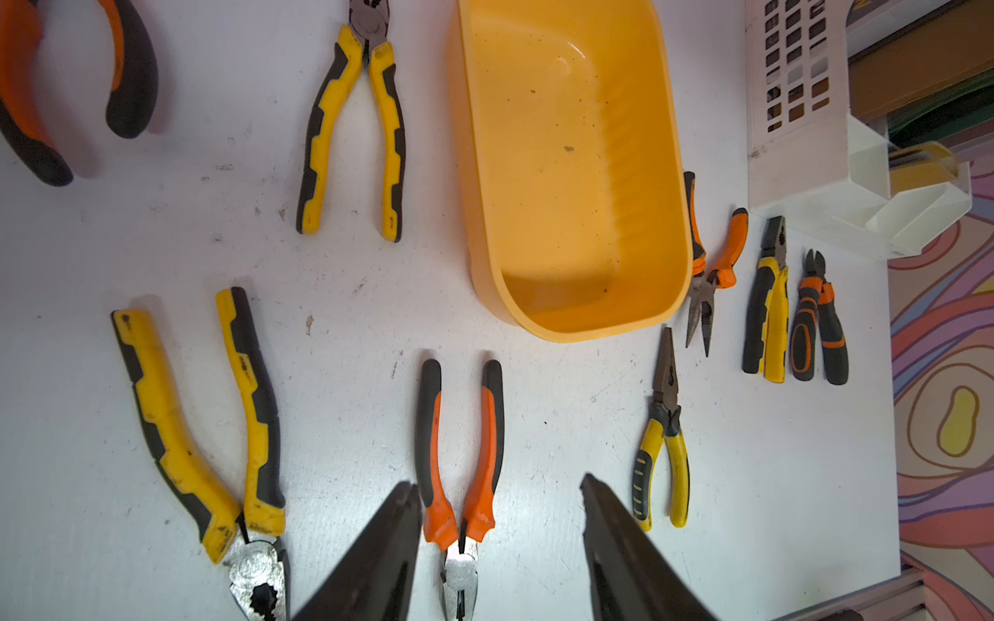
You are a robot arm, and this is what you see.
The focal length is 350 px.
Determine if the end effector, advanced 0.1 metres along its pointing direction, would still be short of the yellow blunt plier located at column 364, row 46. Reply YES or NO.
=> YES.
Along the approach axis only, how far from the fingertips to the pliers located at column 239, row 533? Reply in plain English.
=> That'd be 0.046 metres.
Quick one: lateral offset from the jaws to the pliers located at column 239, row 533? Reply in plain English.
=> About 0.131 metres left.
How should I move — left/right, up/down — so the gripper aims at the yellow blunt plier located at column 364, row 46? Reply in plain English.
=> 0.084 metres left and 0.125 metres up, then it's aligned.
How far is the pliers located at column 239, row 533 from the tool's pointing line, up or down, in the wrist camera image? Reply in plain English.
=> Approximately 0.088 metres down.
